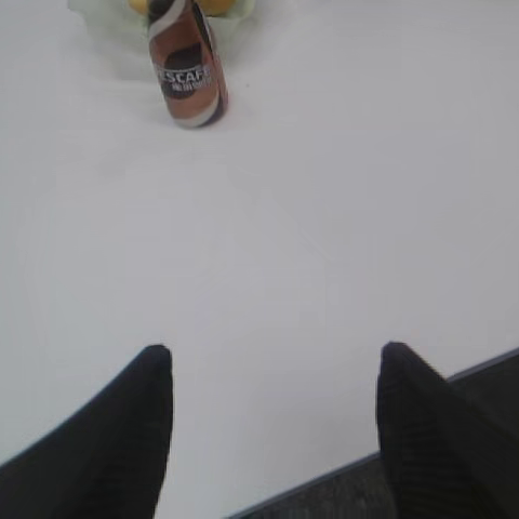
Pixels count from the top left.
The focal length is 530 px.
### Aligning with the upright coffee seen at x=188, y=65. Lateral correction? Vertical correction? Answer in a sentence.
The horizontal and vertical correction to target the upright coffee seen at x=188, y=65 is 6.7 centimeters to the left and 5.1 centimeters up.

### How much more must the gripper move forward for its fingers to be level with the upright coffee seen at x=188, y=65? Answer in a sentence.
Counting only the direction the gripper points, the upright coffee seen at x=188, y=65 is ahead of the jaw tips by 36.4 centimeters.

